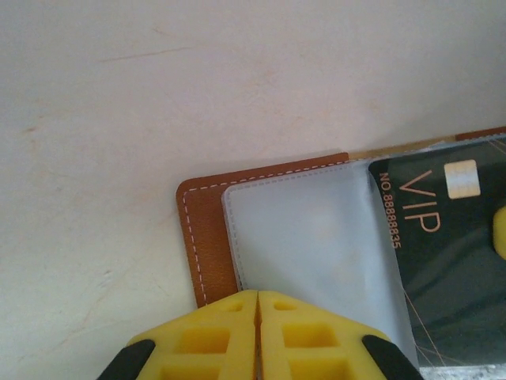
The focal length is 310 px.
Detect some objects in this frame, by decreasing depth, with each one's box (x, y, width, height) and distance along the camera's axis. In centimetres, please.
black VIP card: [369, 135, 137, 232], 9.4 cm
brown leather card holder: [176, 127, 330, 180], 9.3 cm

